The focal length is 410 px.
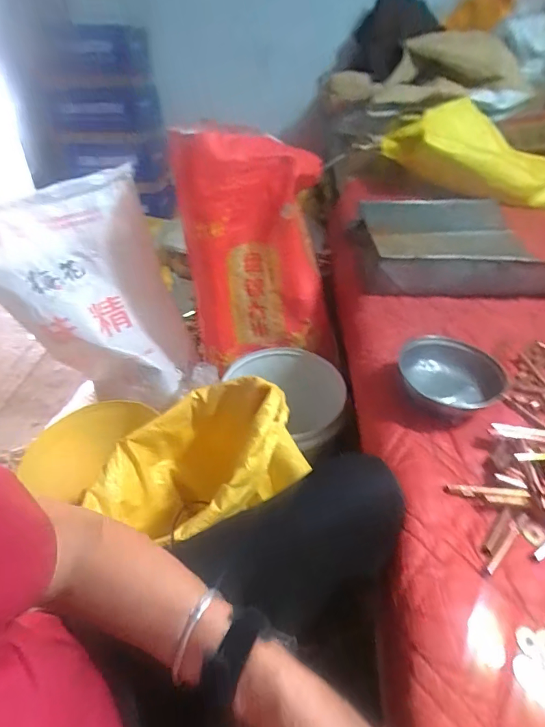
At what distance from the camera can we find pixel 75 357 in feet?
3.355

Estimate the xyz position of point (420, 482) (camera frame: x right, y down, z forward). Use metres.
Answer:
(0.176, 0.141, 0.489)

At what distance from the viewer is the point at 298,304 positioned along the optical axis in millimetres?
885

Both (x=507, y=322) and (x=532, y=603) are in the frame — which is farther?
(x=507, y=322)

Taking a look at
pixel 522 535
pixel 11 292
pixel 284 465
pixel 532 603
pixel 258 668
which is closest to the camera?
pixel 258 668

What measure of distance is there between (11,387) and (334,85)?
156.3 centimetres

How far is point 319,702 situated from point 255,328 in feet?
2.446

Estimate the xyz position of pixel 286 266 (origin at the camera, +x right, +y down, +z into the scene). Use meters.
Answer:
(0.029, -0.197, 0.838)

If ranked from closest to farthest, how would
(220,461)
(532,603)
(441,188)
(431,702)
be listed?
(431,702) < (532,603) < (220,461) < (441,188)

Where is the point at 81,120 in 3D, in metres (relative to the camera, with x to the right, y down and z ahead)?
(-1.055, -1.347, 2.276)

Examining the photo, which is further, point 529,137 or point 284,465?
point 529,137

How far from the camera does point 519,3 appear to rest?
135.3 centimetres

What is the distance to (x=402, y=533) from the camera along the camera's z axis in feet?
1.428

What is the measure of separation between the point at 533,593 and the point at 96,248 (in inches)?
37.26

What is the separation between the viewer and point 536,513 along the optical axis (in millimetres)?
451

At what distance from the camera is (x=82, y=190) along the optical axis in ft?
2.780

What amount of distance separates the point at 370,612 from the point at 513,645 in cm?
12.5

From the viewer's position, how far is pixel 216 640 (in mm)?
300

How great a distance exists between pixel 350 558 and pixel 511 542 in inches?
6.72

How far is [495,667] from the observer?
0.352 m

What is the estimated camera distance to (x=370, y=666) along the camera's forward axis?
1.289ft

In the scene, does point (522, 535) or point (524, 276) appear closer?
point (522, 535)

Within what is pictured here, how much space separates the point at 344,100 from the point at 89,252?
3.974 ft
